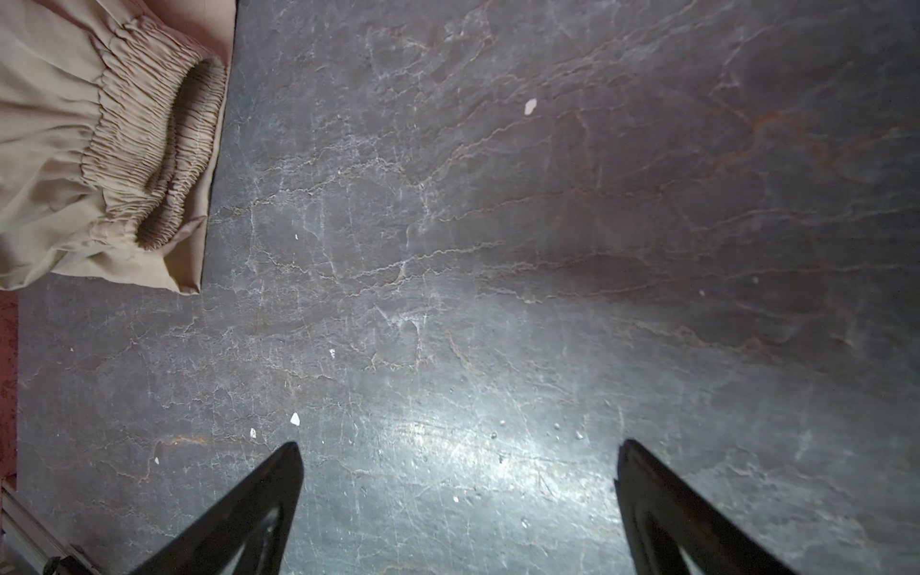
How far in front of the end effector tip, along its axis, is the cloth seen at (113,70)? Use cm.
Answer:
Roughly 21.7 cm ahead of the tips.
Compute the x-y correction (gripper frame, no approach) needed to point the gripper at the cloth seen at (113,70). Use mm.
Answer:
Move the gripper 248 mm to the left and 109 mm up.
